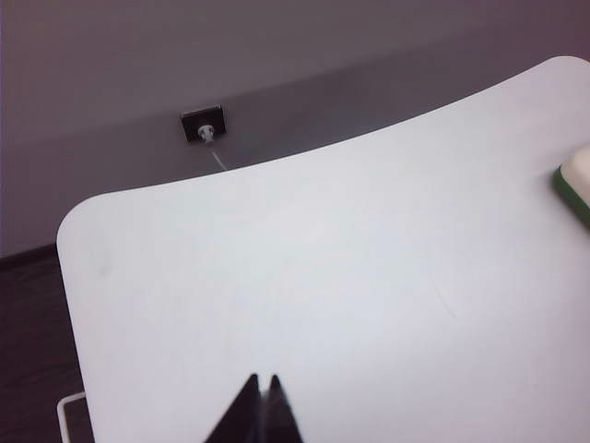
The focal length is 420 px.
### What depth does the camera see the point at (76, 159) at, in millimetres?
About 869mm

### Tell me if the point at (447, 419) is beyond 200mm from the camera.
Yes

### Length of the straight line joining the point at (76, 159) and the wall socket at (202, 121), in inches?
About 10.5in

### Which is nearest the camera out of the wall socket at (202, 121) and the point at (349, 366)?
The point at (349, 366)

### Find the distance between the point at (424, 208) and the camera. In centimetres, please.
About 47.4cm

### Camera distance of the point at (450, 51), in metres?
About 0.993m

